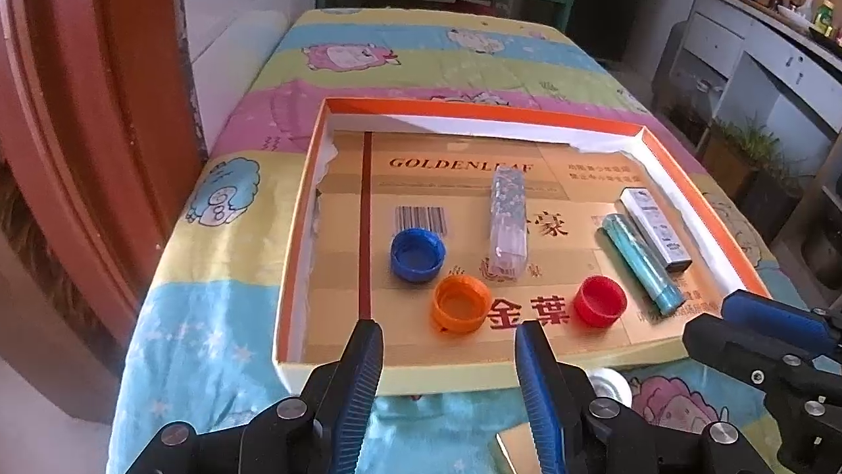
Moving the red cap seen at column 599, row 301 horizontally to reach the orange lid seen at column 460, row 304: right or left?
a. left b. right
a. left
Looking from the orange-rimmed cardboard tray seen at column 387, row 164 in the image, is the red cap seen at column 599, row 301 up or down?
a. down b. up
a. down
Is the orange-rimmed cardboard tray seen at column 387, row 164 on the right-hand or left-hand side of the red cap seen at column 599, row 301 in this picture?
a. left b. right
a. left
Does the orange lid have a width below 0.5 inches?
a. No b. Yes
a. No
